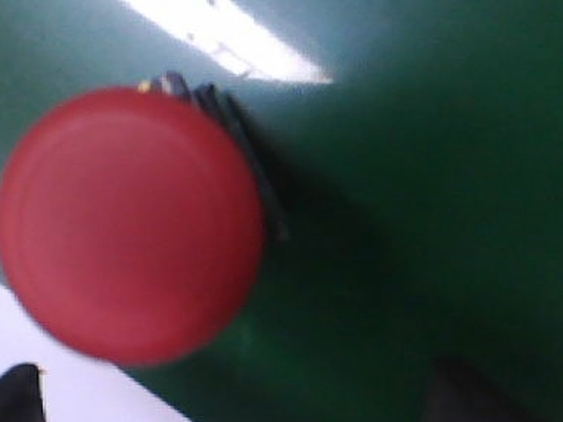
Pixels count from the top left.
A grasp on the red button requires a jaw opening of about 4 centimetres.
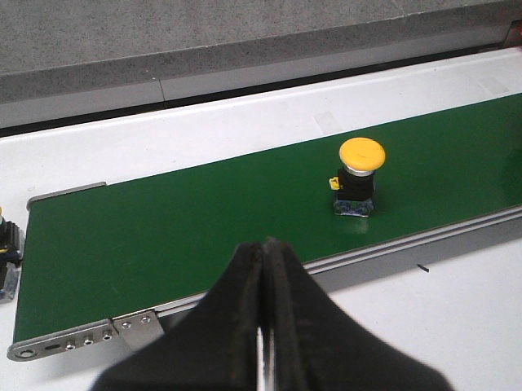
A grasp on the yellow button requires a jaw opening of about 4 centimetres.
